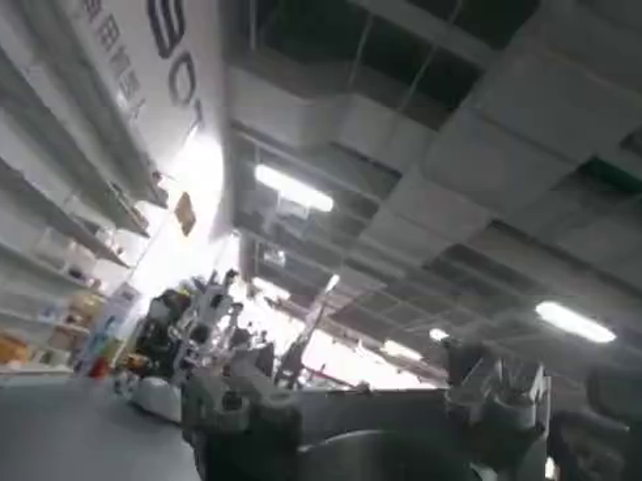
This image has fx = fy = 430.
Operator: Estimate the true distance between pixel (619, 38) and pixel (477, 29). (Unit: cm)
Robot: 144.1 cm.
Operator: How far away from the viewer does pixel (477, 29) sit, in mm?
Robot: 3569 mm.
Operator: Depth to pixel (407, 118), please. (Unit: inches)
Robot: 188.7 in.
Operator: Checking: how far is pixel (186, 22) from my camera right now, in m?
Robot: 3.875 m.
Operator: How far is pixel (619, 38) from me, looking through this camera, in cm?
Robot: 232.4 cm.
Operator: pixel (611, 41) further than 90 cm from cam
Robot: Yep.
